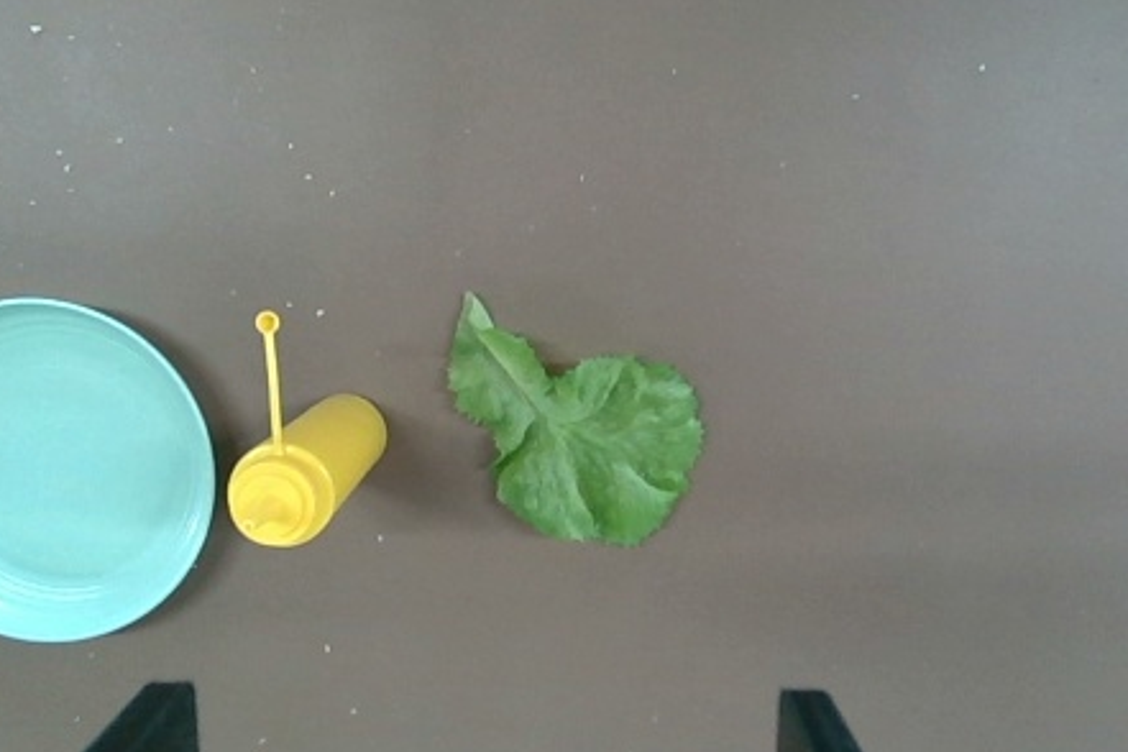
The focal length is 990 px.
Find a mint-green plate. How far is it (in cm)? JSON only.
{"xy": [42, 471], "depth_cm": 57.4}
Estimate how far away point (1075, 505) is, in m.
0.582
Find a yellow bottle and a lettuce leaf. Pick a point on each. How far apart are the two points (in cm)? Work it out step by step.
Yellow bottle: at (305, 477), depth ≈ 43.0 cm
Lettuce leaf: at (581, 441), depth ≈ 56.9 cm
Gap in the image plane ≈ 12.3 cm
Depth gap = 56.9 − 43.0 = 13.9 cm
Total distance = √(gap in the image plane² + depth gap²) = √(12.3² + 13.9²) = 18.6 cm
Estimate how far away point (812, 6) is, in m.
0.550
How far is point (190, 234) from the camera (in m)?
0.564
